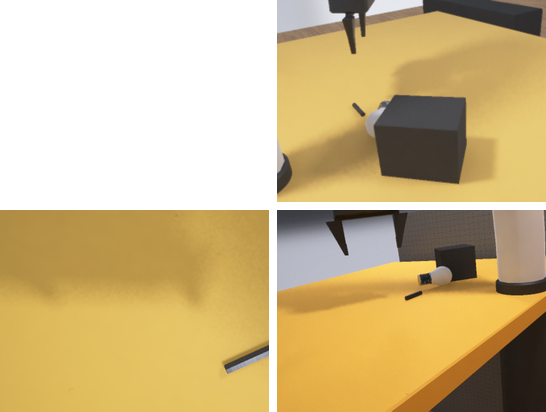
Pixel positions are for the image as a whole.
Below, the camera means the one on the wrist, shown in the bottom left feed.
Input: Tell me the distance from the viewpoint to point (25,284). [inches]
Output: 9.3 inches.
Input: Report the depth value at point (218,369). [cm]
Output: 24.6 centimeters.
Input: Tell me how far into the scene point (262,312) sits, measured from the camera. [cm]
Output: 22.4 centimeters.
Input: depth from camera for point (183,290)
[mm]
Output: 225 millimeters.
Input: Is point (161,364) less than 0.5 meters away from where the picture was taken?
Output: Yep.
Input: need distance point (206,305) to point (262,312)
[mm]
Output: 46 millimeters.
